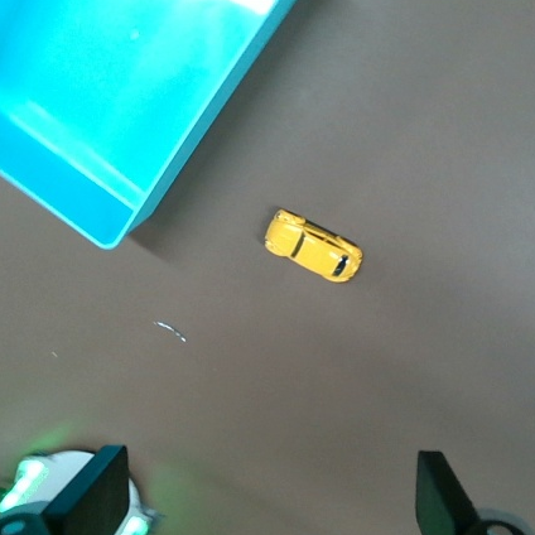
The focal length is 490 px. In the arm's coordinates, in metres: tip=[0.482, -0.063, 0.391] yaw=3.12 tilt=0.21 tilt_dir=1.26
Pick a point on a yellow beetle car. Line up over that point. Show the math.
Yellow beetle car: at (295, 239)
Spot straight below the gripper: (314, 249)
Gap right in the picture ≈ -0.020 m
Gap up in the picture ≈ 0.012 m
Picture right, in the arm's axes = (cos(yaw), sin(yaw)) = (cos(3.12), sin(3.12)) = (-1.000, 0.022)
Picture up, in the arm's axes = (-sin(yaw), cos(yaw)) = (-0.022, -1.000)
Move = gap right × picture right + gap up × picture up = -0.020 × (-1.000, 0.022) + 0.012 × (-0.022, -1.000) = (0.020, -0.012) m
Target = tip + move = (0.482, -0.063) + (0.020, -0.012) = (0.502, -0.075) m
Length of the move = √(0.020² + (-0.012)²) = 0.023 m
Lined up before the move (within 0.02 m)? 0.023 ≥ 0.02, so no
